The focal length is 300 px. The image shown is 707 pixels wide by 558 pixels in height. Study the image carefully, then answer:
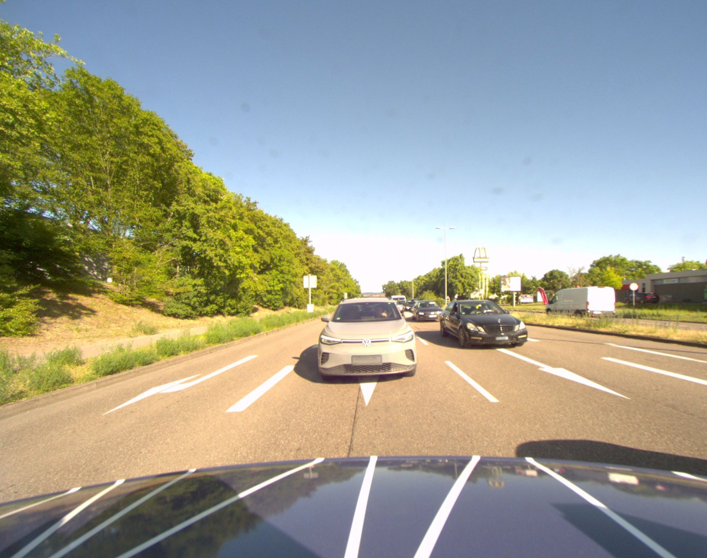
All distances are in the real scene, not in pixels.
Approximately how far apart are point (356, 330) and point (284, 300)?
30205mm

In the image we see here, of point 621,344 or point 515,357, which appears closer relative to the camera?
point 515,357

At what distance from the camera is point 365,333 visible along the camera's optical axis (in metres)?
5.69

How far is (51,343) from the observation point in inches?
405

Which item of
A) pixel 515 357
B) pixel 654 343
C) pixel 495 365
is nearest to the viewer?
pixel 495 365

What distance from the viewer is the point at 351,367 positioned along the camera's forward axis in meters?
5.10

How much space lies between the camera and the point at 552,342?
1011 centimetres

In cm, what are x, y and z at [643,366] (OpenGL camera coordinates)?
(664, -200, -632)

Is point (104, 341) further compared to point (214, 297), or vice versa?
point (214, 297)

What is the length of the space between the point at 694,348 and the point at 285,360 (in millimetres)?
11573

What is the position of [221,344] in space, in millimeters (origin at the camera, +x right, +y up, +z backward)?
(-4685, -2386, -11049)

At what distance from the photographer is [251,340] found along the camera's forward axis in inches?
528

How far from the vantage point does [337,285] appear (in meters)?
77.9

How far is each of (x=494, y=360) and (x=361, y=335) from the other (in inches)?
165

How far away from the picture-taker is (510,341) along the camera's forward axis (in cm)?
842

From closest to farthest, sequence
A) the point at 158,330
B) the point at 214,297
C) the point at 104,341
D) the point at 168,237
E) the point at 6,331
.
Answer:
the point at 6,331 < the point at 104,341 < the point at 158,330 < the point at 214,297 < the point at 168,237

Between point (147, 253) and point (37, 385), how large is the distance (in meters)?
16.7

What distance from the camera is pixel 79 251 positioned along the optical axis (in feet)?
45.7

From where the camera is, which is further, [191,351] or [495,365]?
[191,351]

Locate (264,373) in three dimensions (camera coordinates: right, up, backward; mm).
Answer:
(-2158, -2311, -7406)

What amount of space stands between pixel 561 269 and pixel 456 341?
227ft

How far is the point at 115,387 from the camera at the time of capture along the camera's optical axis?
6.52 m

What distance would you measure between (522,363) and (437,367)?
2.21 m
